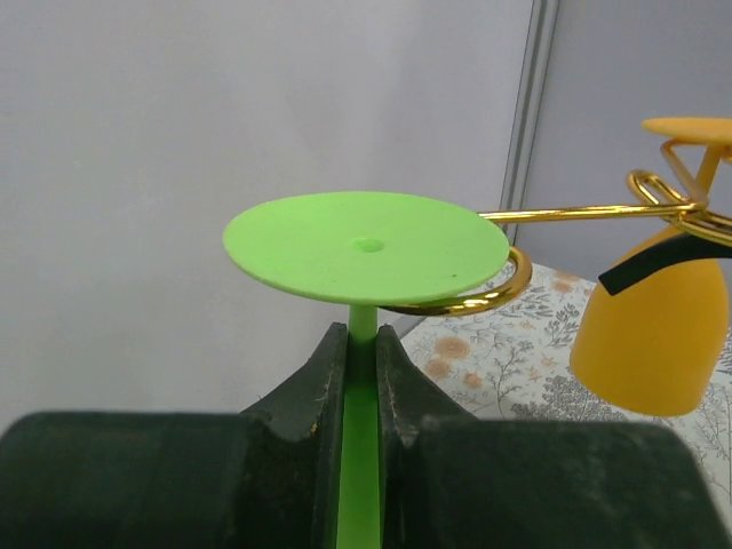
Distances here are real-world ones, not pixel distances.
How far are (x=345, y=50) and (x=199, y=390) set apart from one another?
29.8 centimetres

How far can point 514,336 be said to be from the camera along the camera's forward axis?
0.530m

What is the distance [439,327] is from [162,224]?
35.3 cm

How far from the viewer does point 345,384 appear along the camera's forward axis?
123 millimetres

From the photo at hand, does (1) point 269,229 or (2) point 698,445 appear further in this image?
(2) point 698,445

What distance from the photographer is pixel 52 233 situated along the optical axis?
0.773 ft

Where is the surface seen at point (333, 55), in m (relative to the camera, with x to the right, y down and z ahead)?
(-0.028, -0.177, 0.348)

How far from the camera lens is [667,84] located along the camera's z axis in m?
0.553

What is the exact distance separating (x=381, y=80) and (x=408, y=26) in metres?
0.059

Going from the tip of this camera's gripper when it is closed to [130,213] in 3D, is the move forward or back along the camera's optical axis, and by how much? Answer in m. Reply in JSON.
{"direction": "forward", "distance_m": 0.116}

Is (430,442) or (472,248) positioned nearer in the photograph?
(430,442)

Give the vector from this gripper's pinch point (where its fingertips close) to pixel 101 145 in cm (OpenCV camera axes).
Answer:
(-14.2, -9.2, 9.0)

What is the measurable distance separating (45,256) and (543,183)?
659 millimetres

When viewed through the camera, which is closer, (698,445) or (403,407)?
(403,407)

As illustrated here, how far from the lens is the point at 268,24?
0.295 m

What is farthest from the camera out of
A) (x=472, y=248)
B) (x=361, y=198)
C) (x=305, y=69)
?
(x=305, y=69)

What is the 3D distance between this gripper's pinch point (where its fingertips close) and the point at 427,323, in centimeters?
41.3

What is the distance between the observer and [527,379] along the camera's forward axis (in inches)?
18.49

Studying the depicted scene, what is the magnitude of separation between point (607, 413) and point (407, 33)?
0.409m

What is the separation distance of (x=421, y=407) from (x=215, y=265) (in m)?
0.277

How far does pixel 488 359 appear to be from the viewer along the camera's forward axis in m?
0.495

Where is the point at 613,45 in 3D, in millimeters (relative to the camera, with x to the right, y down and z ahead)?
(318, -306, 571)

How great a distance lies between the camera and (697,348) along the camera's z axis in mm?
256

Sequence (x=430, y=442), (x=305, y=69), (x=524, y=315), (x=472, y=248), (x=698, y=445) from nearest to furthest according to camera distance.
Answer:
(x=430, y=442)
(x=472, y=248)
(x=305, y=69)
(x=698, y=445)
(x=524, y=315)

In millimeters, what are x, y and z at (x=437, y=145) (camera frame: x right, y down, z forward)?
(80, -157, 518)

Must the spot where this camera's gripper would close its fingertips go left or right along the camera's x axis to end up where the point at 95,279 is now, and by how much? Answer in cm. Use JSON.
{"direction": "left", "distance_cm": 15.8}

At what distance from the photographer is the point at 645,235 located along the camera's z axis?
0.633 meters
